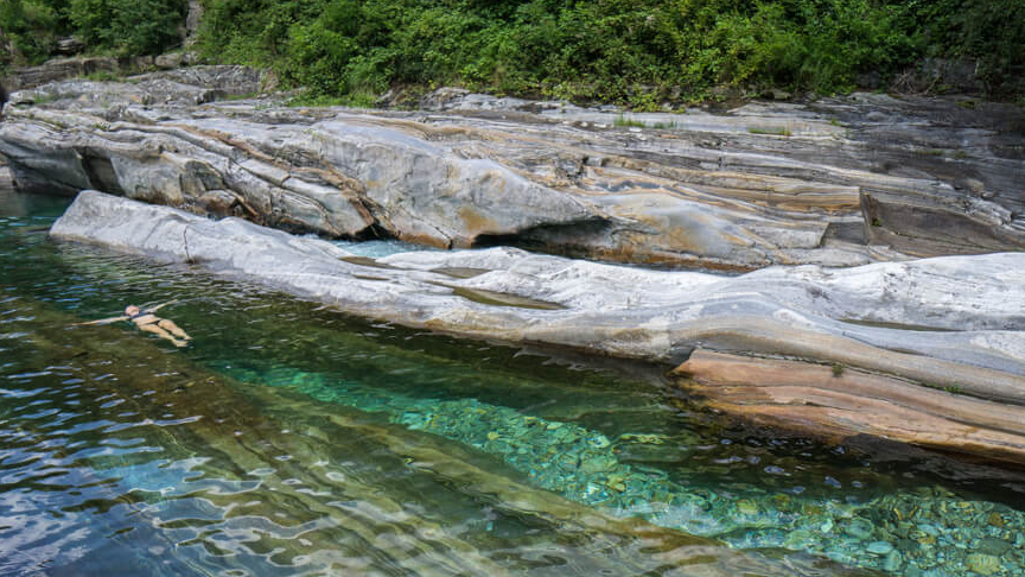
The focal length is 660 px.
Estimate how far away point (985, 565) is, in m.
3.625
